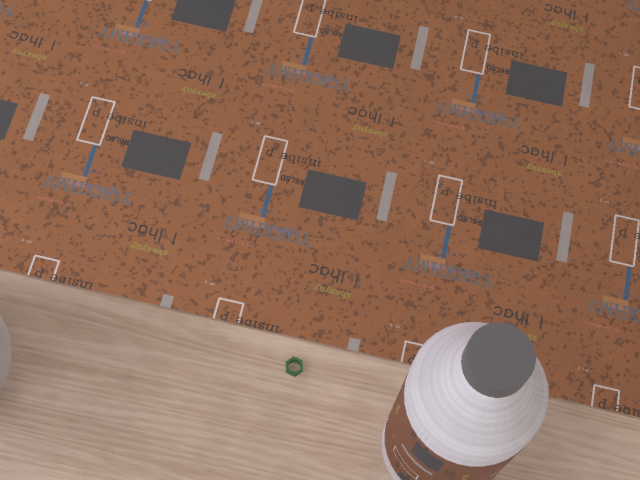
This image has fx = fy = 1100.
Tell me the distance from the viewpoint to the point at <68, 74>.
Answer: 1550mm
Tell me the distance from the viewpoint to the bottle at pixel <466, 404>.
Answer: 489mm
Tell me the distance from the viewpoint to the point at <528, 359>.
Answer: 471mm
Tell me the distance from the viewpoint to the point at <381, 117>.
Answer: 1551mm
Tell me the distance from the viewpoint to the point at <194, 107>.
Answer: 1540mm
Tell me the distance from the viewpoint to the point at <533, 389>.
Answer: 500mm
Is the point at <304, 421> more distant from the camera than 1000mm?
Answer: Nope
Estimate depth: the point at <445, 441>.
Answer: 504mm
